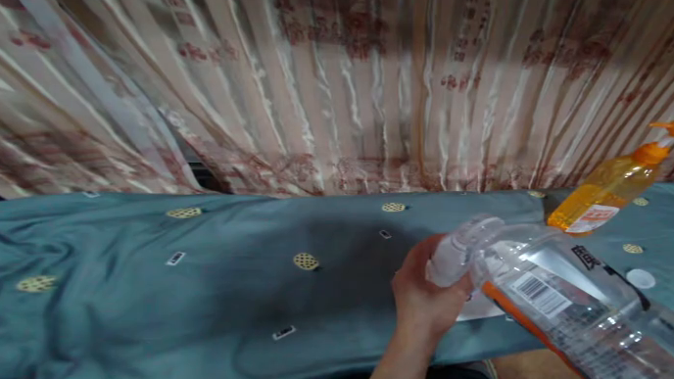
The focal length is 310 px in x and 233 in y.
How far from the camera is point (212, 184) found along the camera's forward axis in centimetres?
125.0

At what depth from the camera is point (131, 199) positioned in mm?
565

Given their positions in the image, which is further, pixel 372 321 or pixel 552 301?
pixel 372 321

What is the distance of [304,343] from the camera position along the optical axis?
0.365 metres

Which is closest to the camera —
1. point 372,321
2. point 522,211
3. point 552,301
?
point 552,301

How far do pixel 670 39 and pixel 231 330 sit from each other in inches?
48.88

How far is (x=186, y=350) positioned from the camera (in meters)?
0.380

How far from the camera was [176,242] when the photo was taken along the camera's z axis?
1.675ft

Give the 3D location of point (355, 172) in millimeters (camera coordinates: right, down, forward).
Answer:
(64, -67, 1014)

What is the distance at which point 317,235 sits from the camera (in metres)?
0.504

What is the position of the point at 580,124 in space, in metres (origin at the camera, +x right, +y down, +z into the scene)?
(0.713, -0.272, 0.800)

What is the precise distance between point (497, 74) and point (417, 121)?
0.890ft

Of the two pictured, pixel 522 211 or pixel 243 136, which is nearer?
pixel 522 211

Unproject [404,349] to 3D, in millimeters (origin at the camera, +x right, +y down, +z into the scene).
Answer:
(53, 179, 244)

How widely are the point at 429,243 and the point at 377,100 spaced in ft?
2.284

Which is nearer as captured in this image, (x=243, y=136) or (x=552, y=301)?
(x=552, y=301)

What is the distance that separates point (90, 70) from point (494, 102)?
35.48 inches

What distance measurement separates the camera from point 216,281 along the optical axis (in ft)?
1.498

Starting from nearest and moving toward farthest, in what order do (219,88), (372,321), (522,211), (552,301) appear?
(552,301) < (372,321) < (522,211) < (219,88)

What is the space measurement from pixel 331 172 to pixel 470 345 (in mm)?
786

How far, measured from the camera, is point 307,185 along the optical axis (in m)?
1.066

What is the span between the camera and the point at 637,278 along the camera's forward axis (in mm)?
365

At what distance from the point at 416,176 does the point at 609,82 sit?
25.03 inches
